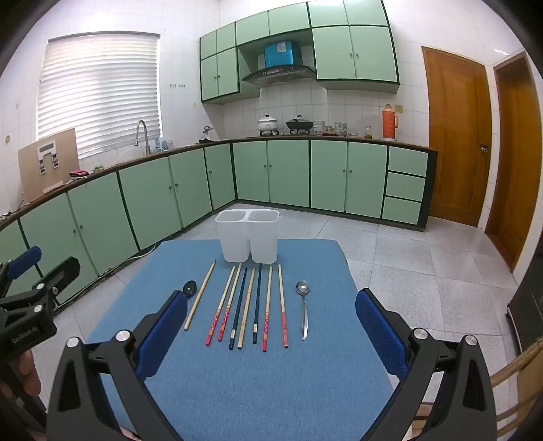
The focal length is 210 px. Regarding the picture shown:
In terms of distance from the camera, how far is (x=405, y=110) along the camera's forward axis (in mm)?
1628

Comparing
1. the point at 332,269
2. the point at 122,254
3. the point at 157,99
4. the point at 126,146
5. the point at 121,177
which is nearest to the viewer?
the point at 332,269

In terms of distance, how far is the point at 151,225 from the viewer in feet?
5.053

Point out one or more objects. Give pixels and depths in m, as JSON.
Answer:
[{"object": "blue table", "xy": [305, 390], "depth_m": 0.235}]

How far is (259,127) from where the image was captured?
220.2cm

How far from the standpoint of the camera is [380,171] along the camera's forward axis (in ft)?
5.310

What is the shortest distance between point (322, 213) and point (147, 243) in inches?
67.03

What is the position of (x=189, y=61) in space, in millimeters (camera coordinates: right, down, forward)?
(-1063, -2189, 1863)

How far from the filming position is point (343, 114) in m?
2.002

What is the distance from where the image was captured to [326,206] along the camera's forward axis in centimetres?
204.1

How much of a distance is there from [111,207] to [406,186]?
241.8 centimetres

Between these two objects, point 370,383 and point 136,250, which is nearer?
point 370,383

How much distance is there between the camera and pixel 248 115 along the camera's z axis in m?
2.556

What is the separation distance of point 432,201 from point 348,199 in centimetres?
114.4

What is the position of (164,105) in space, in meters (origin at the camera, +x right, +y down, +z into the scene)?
(-1.229, -1.438, 1.834)

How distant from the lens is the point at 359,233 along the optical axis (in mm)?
1693

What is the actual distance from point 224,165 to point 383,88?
1.935m

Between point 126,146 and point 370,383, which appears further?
point 126,146
